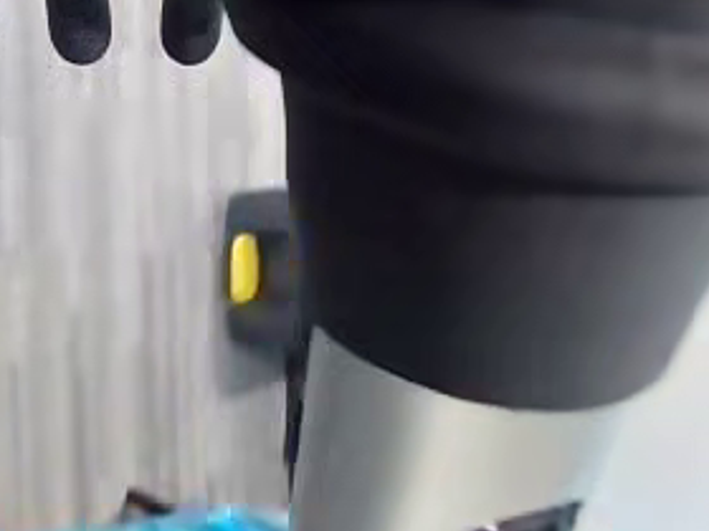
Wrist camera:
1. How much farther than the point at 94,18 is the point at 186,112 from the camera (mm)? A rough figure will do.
871
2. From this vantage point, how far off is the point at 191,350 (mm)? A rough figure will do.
1115
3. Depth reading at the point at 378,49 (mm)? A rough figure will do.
50
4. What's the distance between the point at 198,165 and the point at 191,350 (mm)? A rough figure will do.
269
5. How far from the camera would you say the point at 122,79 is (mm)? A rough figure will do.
920
